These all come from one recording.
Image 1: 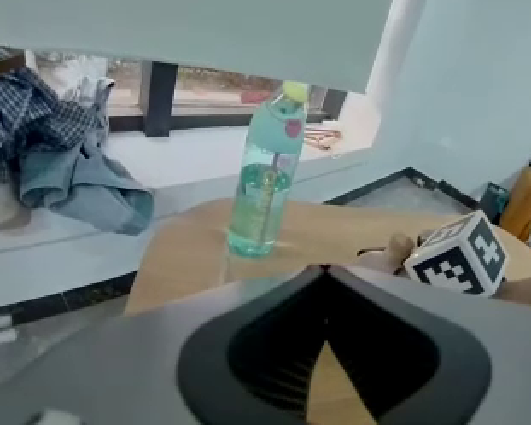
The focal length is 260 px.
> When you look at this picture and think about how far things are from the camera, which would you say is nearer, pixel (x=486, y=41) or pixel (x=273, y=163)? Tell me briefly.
It's pixel (x=273, y=163).
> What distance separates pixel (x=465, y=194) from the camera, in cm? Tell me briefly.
I'd say 175 cm.
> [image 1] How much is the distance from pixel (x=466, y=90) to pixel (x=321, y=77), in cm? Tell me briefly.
Somewhere around 147 cm.
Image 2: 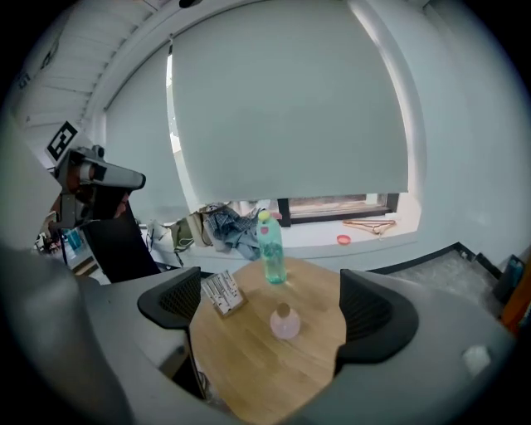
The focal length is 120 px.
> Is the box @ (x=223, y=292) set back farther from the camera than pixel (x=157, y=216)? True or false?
false
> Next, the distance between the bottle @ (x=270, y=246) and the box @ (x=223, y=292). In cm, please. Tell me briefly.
It's about 20 cm.
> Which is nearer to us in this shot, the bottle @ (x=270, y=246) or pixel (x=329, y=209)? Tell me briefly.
Should be the bottle @ (x=270, y=246).
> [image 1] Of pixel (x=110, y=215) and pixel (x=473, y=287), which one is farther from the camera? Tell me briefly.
The more distant is pixel (x=110, y=215).
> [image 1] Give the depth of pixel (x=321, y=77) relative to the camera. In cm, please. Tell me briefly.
Maybe 92 cm.
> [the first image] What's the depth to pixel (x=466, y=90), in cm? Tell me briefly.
About 144 cm from the camera.
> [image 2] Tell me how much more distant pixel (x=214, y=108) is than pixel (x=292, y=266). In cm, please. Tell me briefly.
By about 23 cm.
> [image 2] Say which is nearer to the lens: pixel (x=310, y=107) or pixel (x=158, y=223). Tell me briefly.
Pretty sure it's pixel (x=310, y=107).
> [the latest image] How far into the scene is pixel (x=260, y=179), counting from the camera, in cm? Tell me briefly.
About 84 cm.
